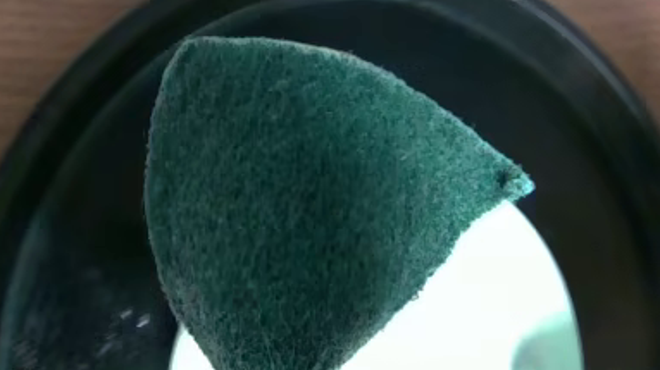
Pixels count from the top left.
**Question:** How far off is the surface at (330, 76) from whoever took this picture?
**Answer:** The z-distance from the camera to the surface at (330, 76) is 92 millimeters.

**Question:** How far off is the surface at (357, 269) from whoever took this picture?
**Answer:** The z-distance from the camera to the surface at (357, 269) is 81 millimeters.

**Question:** How far off is the surface at (121, 312) from whoever took this picture?
**Answer:** The z-distance from the camera to the surface at (121, 312) is 194 millimeters.

